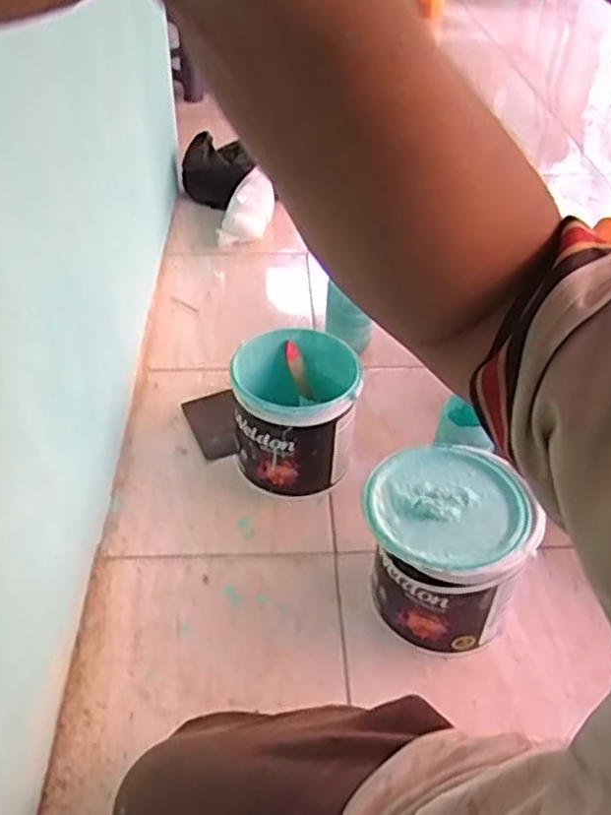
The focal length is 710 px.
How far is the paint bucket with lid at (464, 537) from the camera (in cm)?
80.0
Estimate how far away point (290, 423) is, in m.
0.900
